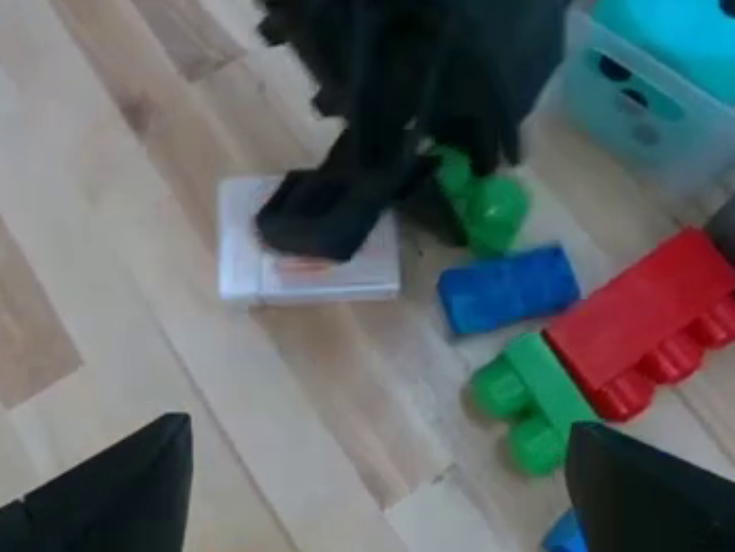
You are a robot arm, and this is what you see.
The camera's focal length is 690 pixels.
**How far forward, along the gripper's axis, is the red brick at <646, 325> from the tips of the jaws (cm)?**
Still 21.0 centimetres.

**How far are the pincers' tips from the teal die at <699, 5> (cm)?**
The gap is 31.0 centimetres.

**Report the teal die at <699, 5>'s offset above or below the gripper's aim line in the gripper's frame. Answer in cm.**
The gripper should go 8.4 centimetres up.

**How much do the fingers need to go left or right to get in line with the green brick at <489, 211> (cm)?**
About 7.5 centimetres right, I think.

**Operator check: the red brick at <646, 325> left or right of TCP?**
Going by the photo, right.

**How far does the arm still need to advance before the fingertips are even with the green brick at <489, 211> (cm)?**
About 24.7 centimetres, forward only.

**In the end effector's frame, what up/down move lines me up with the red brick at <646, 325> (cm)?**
It's 5.8 centimetres down in the gripper's frame.

